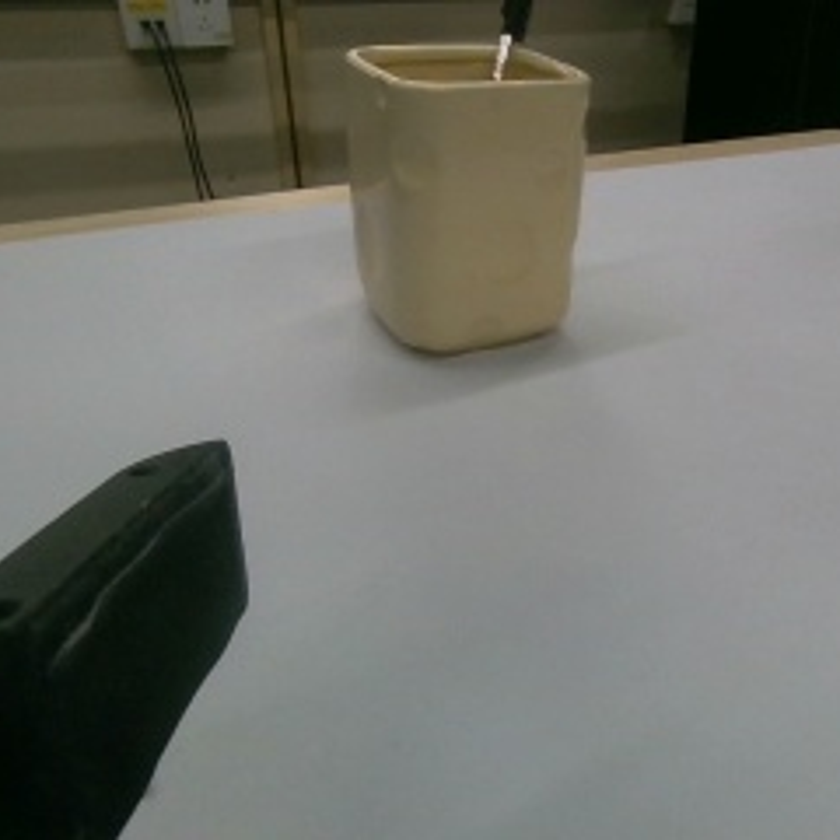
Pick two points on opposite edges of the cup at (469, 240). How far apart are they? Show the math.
Real span ≈ 13.3 cm
Endpoints: (469, 47), (469, 348)
Span in pixels = 348 - 47 = 301 px
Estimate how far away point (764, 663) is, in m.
0.20
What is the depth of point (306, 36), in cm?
139.7
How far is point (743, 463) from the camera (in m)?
0.27
